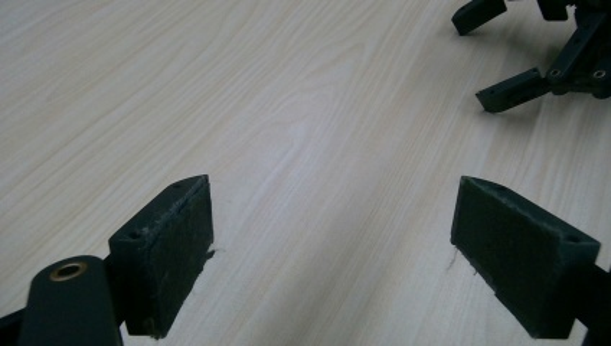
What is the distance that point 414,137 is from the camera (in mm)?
234

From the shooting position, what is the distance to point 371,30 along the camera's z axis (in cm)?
29.6

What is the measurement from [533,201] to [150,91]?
0.296m

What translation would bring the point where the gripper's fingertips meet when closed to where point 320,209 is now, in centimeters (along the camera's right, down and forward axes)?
(0.0, 1.6, 9.0)

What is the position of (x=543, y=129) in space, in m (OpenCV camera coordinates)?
(0.184, -0.034, 0.239)

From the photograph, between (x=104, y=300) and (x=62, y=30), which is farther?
(x=62, y=30)

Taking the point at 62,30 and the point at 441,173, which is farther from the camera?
the point at 62,30

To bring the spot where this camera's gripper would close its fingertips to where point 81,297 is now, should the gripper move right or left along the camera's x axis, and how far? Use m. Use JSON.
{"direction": "left", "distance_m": 0.049}

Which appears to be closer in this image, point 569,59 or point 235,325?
point 235,325

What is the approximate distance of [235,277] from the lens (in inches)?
7.17

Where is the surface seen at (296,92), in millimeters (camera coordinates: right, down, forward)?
(-8, -65, 255)

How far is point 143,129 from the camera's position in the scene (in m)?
0.234

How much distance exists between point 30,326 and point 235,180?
0.166 m

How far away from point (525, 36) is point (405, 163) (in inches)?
7.69

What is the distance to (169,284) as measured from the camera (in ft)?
0.234

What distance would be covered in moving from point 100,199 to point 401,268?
0.197 m

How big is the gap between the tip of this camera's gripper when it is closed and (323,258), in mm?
87

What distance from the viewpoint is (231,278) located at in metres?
0.182

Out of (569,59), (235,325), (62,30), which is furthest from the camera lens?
(62,30)

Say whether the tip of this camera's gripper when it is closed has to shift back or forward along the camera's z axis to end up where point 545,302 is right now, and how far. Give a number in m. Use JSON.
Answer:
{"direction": "back", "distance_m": 0.047}

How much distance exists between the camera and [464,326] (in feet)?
0.560

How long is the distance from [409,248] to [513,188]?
0.089m

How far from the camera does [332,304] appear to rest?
0.175 m

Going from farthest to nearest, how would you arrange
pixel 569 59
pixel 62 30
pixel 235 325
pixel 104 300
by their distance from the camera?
1. pixel 62 30
2. pixel 569 59
3. pixel 235 325
4. pixel 104 300

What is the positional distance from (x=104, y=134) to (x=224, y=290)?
150 mm

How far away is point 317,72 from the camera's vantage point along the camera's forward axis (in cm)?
26.6

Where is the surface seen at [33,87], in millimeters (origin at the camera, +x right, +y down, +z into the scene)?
(-224, -71, 255)
